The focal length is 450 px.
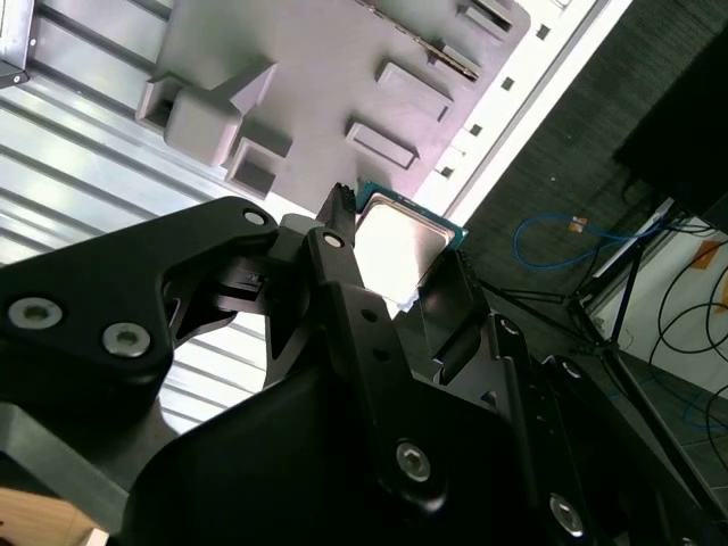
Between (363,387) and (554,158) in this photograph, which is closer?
(363,387)

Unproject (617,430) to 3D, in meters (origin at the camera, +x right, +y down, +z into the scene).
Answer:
(0.059, 0.037, 0.103)

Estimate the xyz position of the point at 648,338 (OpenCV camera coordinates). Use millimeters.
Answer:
(900, 214, 1402)

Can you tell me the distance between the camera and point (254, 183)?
0.338m

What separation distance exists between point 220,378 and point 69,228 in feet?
0.697

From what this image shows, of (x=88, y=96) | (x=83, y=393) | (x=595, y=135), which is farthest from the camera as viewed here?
(x=595, y=135)

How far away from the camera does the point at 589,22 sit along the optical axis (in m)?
0.313

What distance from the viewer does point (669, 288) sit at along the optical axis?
4.251 ft

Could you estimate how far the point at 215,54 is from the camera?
31.7 centimetres

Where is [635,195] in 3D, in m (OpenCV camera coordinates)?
(0.776, -0.215, 1.271)

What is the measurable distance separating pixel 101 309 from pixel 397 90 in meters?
0.294

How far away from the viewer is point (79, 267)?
0.236 ft

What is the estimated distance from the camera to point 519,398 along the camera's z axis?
0.091m

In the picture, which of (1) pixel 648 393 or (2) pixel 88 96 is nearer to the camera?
(2) pixel 88 96

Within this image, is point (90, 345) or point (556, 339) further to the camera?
point (556, 339)

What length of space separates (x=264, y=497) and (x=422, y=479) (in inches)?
0.86

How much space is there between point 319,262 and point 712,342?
68.64 inches

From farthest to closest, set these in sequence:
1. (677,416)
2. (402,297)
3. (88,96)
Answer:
(677,416), (88,96), (402,297)

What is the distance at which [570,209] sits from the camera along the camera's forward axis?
4.268ft

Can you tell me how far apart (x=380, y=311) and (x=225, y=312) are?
4.3cm

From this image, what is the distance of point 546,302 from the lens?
1430 millimetres

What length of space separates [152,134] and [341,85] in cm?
15.6

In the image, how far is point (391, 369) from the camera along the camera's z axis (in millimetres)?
79
